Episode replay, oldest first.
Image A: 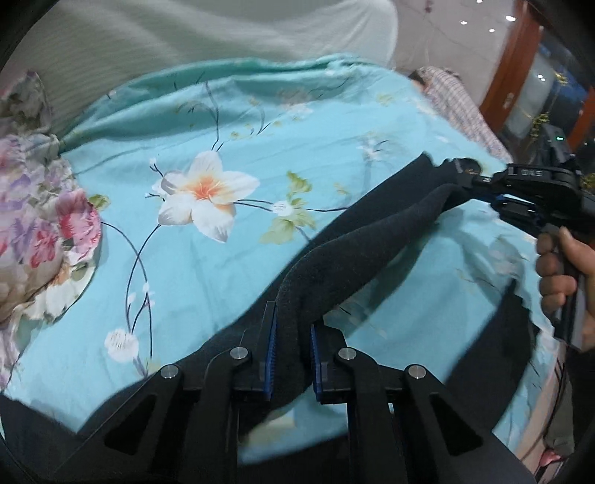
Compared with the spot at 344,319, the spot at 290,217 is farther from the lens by 0.042 m.
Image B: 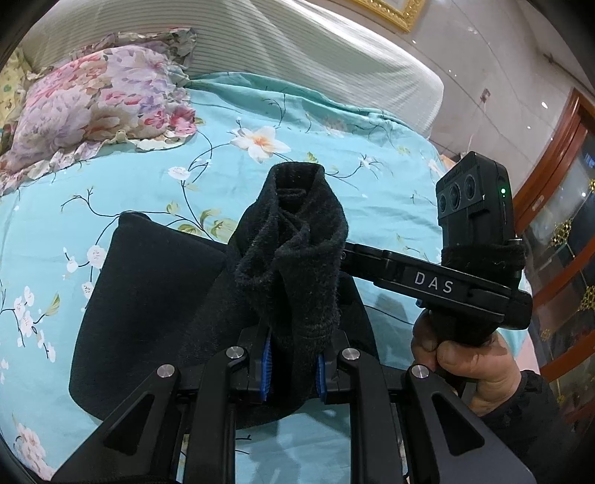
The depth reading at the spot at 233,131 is 0.381 m.
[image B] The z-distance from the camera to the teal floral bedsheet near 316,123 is 0.479 m.
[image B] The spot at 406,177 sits 0.451 m from the camera.
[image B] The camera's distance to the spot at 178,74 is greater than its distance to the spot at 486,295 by 0.235 m.
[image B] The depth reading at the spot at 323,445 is 0.140 m.
